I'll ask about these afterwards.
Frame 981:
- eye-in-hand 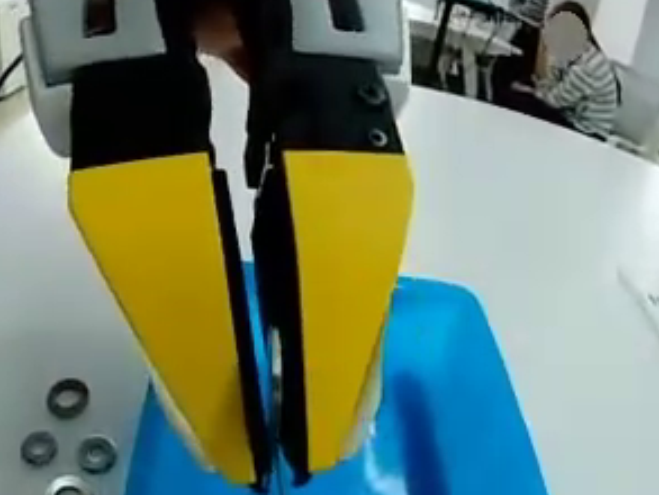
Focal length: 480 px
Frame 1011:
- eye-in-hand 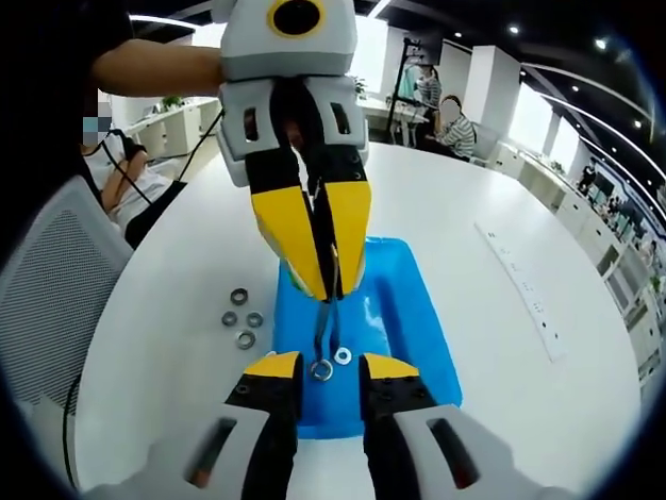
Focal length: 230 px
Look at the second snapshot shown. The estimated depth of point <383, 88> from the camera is 318cm.
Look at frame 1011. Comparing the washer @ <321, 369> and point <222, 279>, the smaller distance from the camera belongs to the washer @ <321, 369>.
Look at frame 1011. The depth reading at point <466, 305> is 23cm.
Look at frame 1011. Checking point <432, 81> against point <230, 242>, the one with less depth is point <230, 242>.
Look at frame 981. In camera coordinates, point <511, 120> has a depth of 69cm.
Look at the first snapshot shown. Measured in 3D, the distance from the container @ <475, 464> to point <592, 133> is 217cm.
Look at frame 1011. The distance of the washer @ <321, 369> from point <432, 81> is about 221cm.
